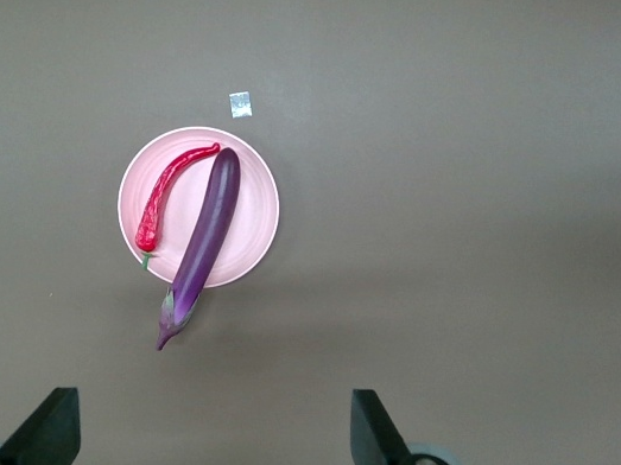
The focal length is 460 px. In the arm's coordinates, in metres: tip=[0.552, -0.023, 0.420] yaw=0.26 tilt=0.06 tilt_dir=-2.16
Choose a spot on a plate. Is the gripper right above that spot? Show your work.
Plate: pixel (254, 214)
Where the gripper would land: (251, 234)
Offset right in the image ≈ 0.004 m
Offset up in the image ≈ 0.025 m
Image right, in the arm's axes = (cos(yaw), sin(yaw)) = (cos(0.26), sin(0.26)) = (0.966, 0.257)
Image up, in the arm's axes = (-sin(yaw), cos(yaw)) = (-0.257, 0.966)
Move = offset right × image right + offset up × image up = 0.004 × (0.966, 0.257) + 0.025 × (-0.257, 0.966) = (-0.003, 0.025) m
Target = tip + move = (0.552, -0.023) + (-0.003, 0.025) = (0.549, 0.002) m
Length of the move = √((-0.003)² + 0.025²) = 0.025 m
Lined up (within 0.02 m)? 0.025 ≥ 0.02, so no
